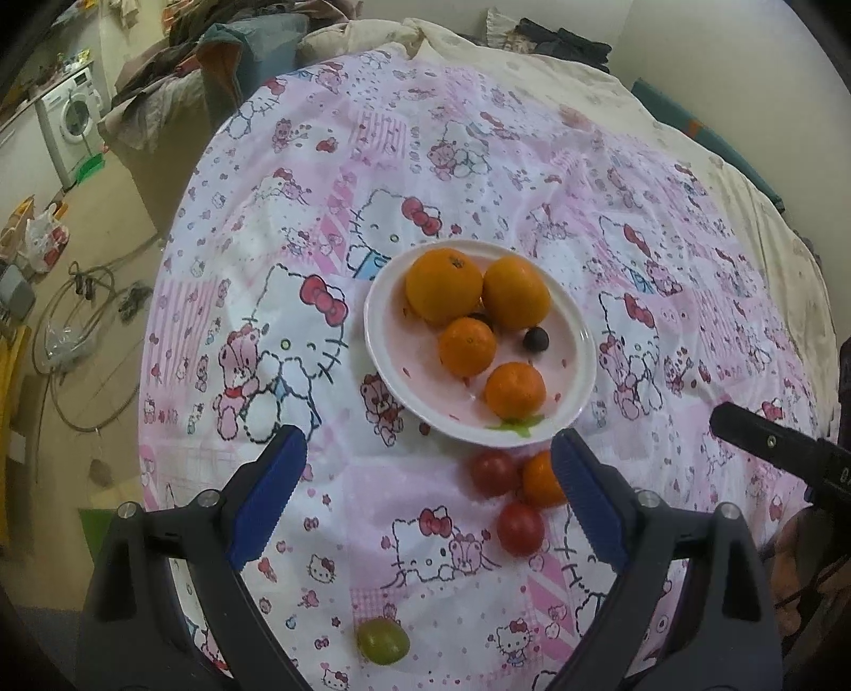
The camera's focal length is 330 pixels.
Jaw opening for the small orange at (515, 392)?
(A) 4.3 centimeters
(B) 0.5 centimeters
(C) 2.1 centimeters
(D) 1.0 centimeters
A

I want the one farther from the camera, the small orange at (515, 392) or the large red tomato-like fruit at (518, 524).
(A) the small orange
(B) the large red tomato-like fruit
A

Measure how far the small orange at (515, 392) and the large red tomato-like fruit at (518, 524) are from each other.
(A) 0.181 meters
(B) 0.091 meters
B

